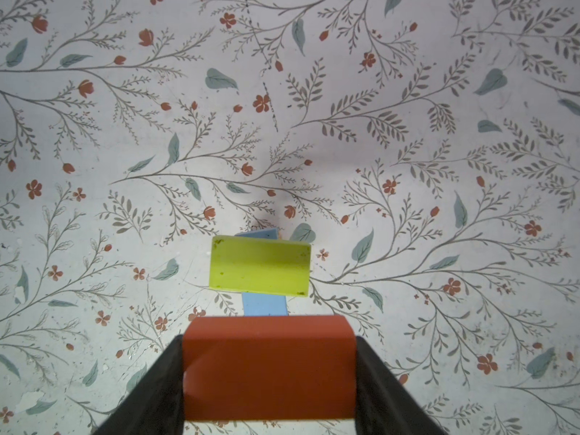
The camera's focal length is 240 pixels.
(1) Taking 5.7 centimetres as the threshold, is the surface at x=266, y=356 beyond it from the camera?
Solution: yes
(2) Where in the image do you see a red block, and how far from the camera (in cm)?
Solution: x=269, y=376, 8.2 centimetres
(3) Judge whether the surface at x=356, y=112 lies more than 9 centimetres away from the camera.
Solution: yes
